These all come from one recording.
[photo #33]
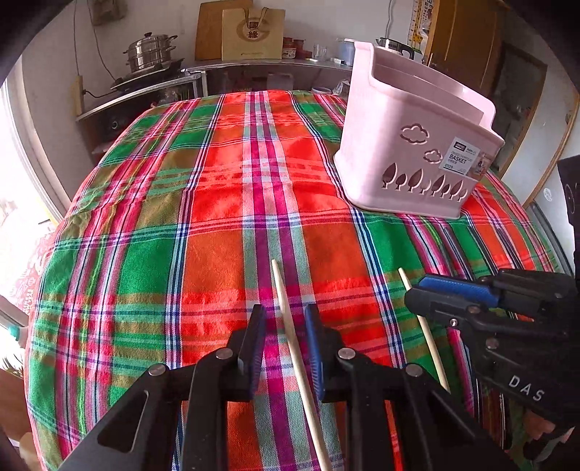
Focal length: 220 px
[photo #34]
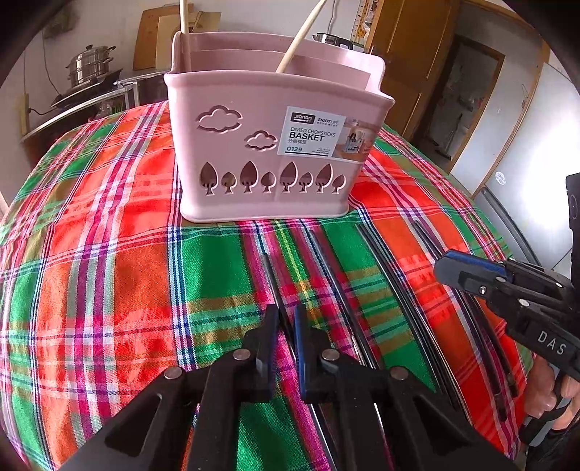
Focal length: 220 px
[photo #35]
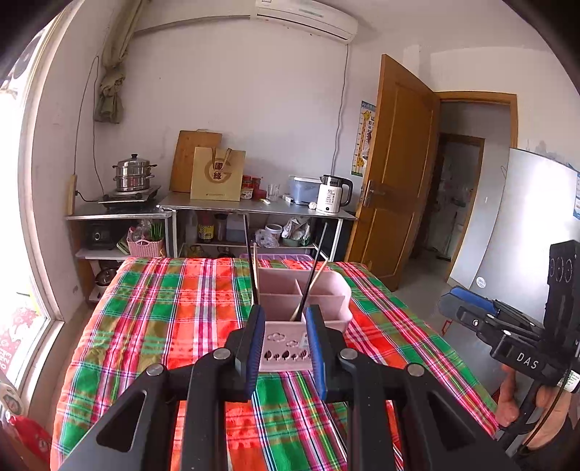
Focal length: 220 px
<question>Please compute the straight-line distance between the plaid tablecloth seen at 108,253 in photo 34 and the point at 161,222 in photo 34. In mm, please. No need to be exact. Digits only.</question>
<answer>48</answer>
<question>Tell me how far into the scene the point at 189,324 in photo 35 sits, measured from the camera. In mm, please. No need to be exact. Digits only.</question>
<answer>382</answer>
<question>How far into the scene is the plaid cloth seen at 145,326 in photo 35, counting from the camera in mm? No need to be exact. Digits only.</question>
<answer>342</answer>
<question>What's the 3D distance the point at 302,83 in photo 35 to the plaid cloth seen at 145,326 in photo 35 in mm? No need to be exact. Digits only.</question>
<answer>1765</answer>
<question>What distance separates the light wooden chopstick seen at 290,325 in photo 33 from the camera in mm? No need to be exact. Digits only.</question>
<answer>123</answer>
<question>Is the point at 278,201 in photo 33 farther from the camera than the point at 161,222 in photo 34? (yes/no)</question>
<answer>Yes</answer>
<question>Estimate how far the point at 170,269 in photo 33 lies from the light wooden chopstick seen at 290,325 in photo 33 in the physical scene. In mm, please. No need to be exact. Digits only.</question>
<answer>88</answer>
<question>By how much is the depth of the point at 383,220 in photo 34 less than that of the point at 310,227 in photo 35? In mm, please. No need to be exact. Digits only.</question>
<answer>1505</answer>
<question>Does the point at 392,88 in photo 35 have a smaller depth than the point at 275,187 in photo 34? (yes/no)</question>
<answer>No</answer>
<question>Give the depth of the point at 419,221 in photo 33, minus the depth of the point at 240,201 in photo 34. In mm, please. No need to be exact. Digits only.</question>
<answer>25</answer>
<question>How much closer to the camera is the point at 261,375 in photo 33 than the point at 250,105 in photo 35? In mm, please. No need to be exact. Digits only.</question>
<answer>1209</answer>
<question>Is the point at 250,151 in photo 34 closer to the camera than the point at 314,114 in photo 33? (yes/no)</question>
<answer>Yes</answer>
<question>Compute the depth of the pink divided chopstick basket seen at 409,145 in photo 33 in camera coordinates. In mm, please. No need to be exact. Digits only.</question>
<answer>135</answer>
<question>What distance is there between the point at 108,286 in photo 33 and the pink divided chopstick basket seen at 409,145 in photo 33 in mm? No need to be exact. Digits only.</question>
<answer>249</answer>
